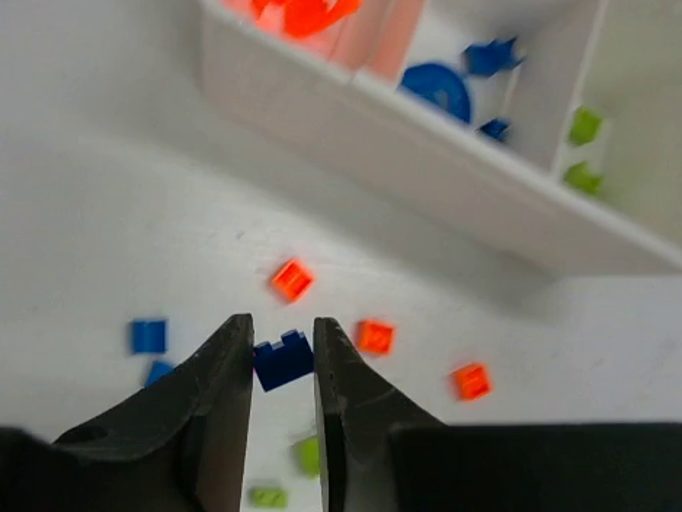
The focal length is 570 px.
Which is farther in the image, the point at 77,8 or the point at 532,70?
the point at 532,70

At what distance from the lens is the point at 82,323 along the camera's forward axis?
250 millimetres

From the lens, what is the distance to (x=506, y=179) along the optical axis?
9.36 inches

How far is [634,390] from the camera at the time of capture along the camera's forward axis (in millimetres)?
355

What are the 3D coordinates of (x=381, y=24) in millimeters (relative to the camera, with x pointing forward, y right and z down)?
(322, 23, -130)

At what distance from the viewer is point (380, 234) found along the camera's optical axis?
12.14 inches

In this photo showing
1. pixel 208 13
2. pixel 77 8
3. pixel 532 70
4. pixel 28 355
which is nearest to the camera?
pixel 208 13

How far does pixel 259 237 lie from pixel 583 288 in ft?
0.663

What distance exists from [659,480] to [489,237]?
0.294 metres

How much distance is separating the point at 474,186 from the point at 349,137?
6.0 cm

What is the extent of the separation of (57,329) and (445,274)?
0.199 metres

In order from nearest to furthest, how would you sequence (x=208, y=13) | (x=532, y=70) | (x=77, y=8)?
(x=208, y=13)
(x=77, y=8)
(x=532, y=70)

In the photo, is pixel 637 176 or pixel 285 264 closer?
pixel 285 264

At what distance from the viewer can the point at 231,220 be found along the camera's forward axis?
0.281m

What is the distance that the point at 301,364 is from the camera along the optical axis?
14.9cm

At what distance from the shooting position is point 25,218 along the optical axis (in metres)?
0.248

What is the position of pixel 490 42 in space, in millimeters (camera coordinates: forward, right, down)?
(342, 88, -126)

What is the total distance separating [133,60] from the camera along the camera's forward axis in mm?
274

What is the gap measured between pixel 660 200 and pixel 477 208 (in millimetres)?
111

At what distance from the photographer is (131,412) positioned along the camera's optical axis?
0.082 meters

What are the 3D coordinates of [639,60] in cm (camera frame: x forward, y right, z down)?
(33.2, 17.0, -11.2)

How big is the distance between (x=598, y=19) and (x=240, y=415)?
0.276 metres

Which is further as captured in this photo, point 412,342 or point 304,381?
point 412,342
